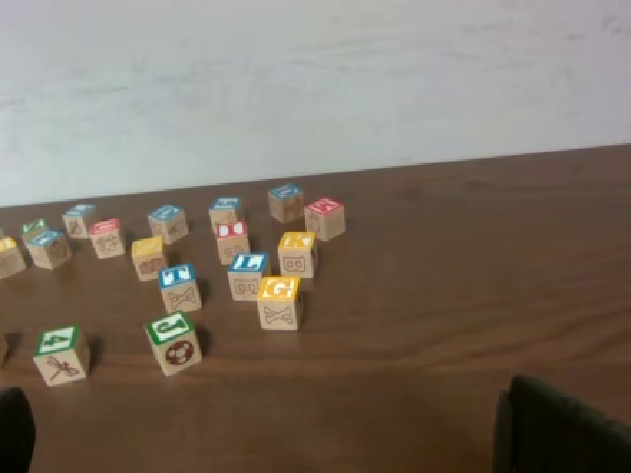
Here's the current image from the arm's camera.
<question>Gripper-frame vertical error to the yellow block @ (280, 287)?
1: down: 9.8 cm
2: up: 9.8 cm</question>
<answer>1</answer>
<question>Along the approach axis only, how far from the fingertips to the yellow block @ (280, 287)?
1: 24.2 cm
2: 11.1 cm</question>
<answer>1</answer>
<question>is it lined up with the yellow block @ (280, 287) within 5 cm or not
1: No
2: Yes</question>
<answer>1</answer>
